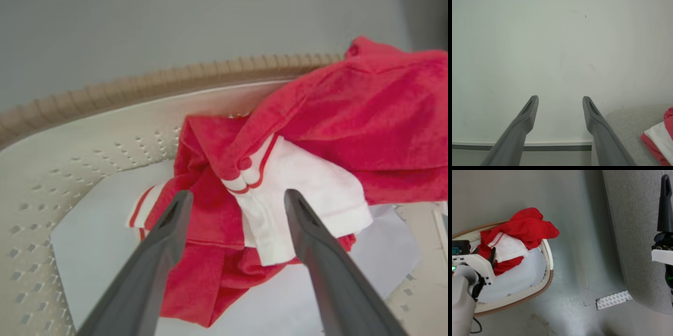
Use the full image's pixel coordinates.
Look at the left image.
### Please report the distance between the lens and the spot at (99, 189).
It's about 18.5 centimetres away.

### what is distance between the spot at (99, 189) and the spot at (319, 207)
Estimated: 16.6 centimetres.

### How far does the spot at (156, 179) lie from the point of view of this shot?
I'd say 19.5 centimetres.

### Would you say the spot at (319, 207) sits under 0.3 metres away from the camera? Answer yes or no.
yes

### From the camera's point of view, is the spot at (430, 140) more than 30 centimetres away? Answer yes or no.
no

